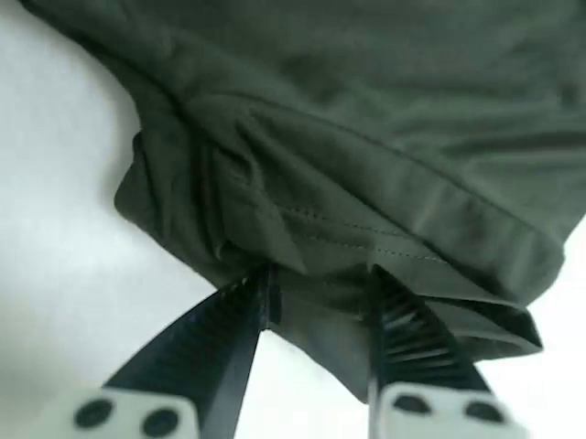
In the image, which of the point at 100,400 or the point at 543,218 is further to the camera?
the point at 543,218

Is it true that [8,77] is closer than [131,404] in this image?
No

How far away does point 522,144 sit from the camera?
0.451 ft

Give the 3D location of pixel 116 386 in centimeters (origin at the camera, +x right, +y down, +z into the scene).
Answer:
(-3.6, 3.2, 8.1)

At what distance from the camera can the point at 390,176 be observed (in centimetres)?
13.3

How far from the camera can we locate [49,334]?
0.141 m

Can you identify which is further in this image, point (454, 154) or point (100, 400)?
point (454, 154)

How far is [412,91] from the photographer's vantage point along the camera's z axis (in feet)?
0.432

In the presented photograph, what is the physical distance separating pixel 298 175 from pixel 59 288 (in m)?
0.089

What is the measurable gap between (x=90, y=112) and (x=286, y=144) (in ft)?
0.202

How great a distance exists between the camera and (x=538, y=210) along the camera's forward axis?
141 millimetres

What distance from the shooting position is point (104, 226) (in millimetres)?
137

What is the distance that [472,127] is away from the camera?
0.444 ft

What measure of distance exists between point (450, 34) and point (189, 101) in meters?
0.084

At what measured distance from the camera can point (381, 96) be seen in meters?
0.131

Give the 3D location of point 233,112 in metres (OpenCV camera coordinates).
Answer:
(-0.021, -0.033, 0.126)

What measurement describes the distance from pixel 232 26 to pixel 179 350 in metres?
0.093

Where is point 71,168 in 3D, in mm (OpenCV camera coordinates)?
(-73, -16, 131)

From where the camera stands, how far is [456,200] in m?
0.137

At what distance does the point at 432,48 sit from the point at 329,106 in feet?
0.123

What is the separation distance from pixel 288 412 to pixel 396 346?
0.086 meters
